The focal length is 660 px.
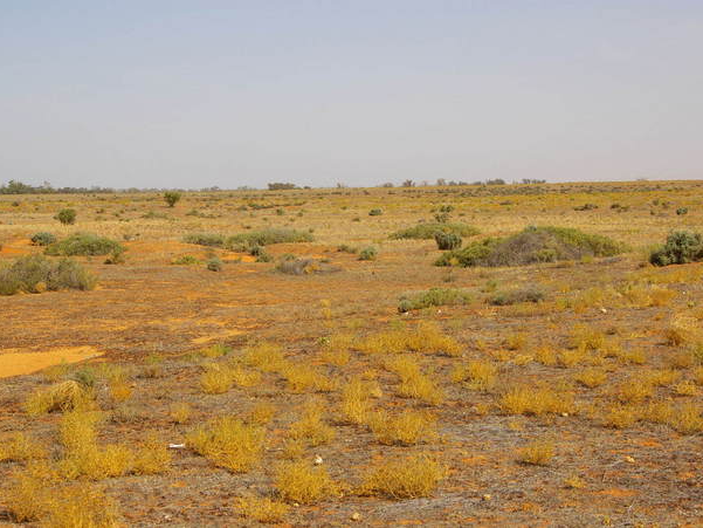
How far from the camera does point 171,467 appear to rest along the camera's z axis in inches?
273

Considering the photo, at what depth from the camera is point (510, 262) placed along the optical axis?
26516 mm

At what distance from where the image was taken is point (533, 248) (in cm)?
2692

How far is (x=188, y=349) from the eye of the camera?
1367cm

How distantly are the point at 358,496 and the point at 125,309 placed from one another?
1376 centimetres

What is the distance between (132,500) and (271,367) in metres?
5.01

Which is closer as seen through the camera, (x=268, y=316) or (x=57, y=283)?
(x=268, y=316)

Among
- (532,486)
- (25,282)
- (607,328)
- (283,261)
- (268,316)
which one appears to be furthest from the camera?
(283,261)

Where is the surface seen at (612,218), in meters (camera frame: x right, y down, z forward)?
(20.37, -3.56, 52.14)

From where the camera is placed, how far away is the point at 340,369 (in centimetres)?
1109

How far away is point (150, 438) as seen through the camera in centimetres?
763

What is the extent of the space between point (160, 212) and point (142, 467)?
66.8 m

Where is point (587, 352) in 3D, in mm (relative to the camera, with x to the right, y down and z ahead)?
(3925, 1478, 11082)

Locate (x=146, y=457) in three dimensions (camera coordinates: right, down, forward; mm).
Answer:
(-2144, 2021, 6861)

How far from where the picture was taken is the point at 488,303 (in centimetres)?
1722

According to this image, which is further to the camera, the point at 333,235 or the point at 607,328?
the point at 333,235

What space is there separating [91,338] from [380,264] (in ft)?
54.5

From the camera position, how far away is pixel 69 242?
33.1 metres

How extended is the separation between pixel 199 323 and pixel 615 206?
5465 cm

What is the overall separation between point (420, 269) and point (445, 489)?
842 inches

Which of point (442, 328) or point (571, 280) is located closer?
point (442, 328)

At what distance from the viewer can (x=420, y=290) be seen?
2097cm

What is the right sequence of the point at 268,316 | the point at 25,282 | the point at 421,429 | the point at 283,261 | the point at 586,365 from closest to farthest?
the point at 421,429
the point at 586,365
the point at 268,316
the point at 25,282
the point at 283,261
